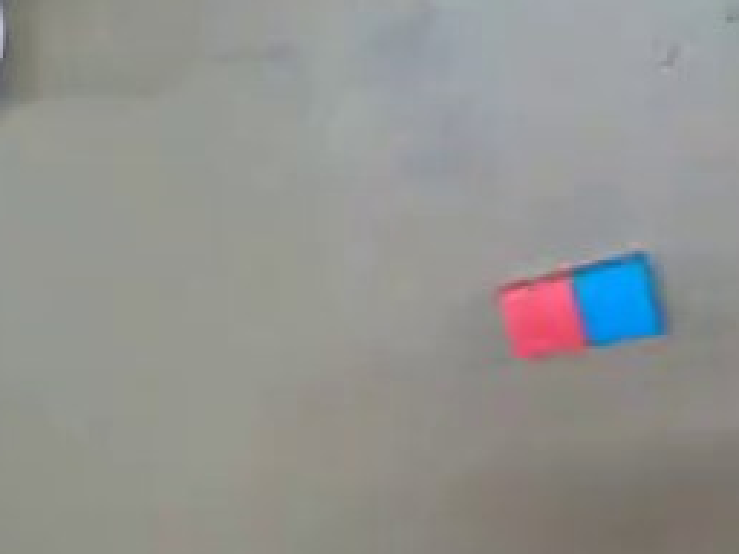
The depth of the spot at pixel [258, 440] is 0.597 meters.
The picture puts the spot at pixel [321, 186] at a depth of 0.572 meters.
The vector from the spot at pixel [287, 165] to the spot at pixel [258, 440] has a length of 0.142 meters.
The camera is separated from the spot at pixel [440, 295] by 0.564 meters.
The distance between the lens and the spot at pixel [287, 165] is 0.575 meters.
The camera sees the spot at pixel [573, 313] at a depth of 0.515 meters.
